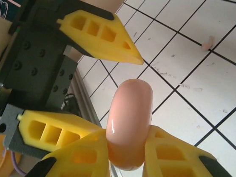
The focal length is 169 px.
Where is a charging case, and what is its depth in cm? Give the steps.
Pixel: (129, 117)
Endpoints: (108, 120), (149, 128)
Apparent size = sqrt((149 - 108)^2 + (128 - 120)^2) = 42 px
Actual size ≈ 2.0 cm
Depth = focal length * actual size / apparent size = 169 * 2.0 / 42 = 8.0 cm
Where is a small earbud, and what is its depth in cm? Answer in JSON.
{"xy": [207, 43], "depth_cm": 32.2}
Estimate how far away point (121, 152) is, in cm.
7.4
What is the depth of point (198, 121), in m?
0.283
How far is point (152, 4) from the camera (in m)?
0.490
